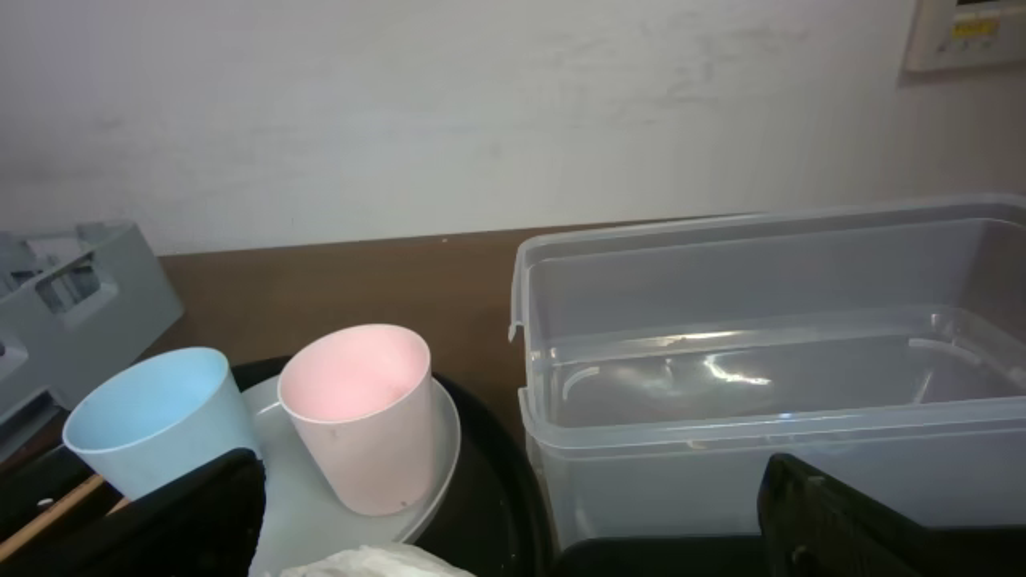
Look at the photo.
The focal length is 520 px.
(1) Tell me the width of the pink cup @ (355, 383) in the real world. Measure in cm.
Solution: 7.0
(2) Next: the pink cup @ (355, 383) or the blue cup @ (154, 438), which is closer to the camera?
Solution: blue cup
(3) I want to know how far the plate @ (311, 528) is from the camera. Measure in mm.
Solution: 288
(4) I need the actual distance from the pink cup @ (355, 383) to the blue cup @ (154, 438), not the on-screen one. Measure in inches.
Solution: 3.8
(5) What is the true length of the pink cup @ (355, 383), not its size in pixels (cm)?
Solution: 10.2
